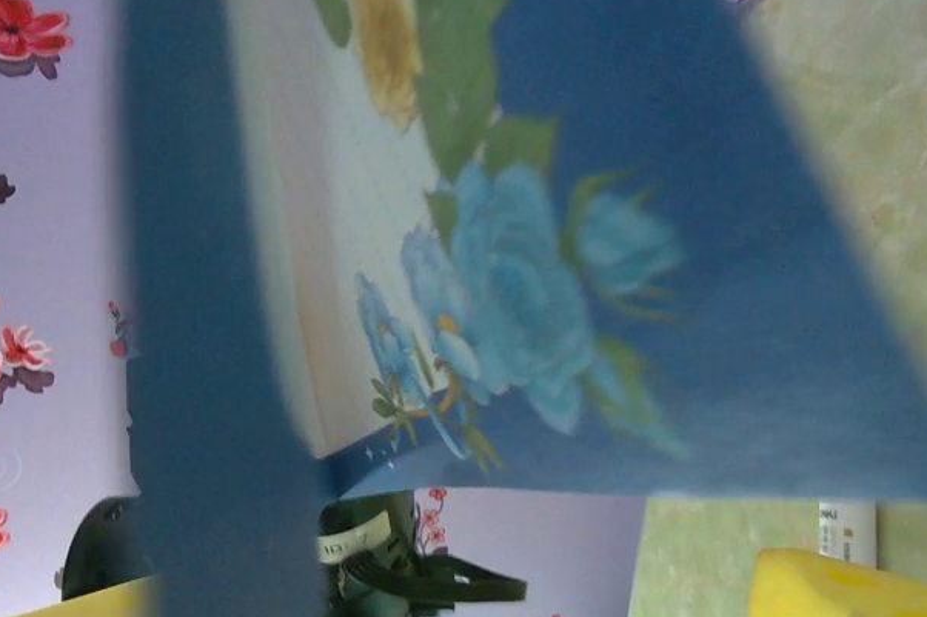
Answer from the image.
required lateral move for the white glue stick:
right
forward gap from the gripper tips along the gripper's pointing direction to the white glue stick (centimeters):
17
